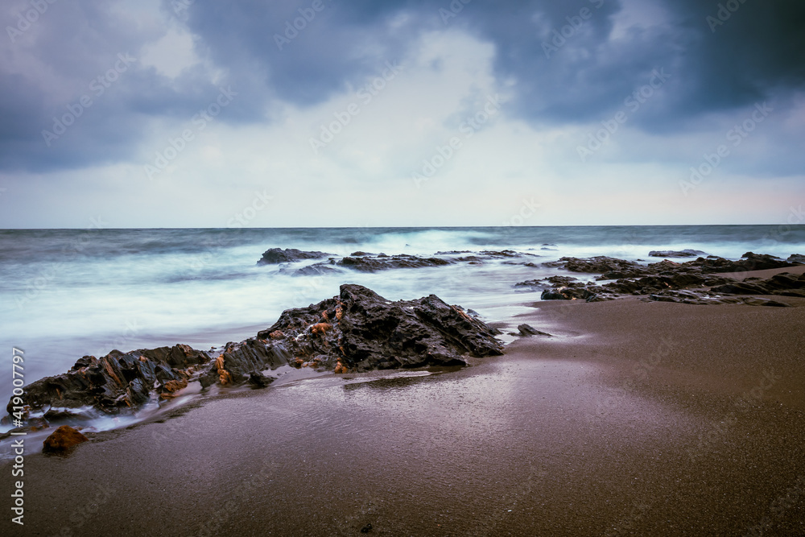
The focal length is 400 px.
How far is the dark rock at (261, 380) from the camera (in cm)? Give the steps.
Edges: (249, 372), (272, 382)
Actual size ≈ 23.5 cm
Size in the image = √((272 - 249)² + (382 - 372)²) = 25 px
Depth = focal length · actual size / size in the image = 400 · 23.5 / 25 = 376.0 cm
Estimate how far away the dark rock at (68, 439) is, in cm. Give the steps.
Edges: (43, 450), (81, 433)
Actual size ≈ 26.8 cm
Size in the image = √((81 - 43)² + (450 - 433)²) = 42 px
Depth = focal length · actual size / size in the image = 400 · 26.8 / 42 = 255.2 cm
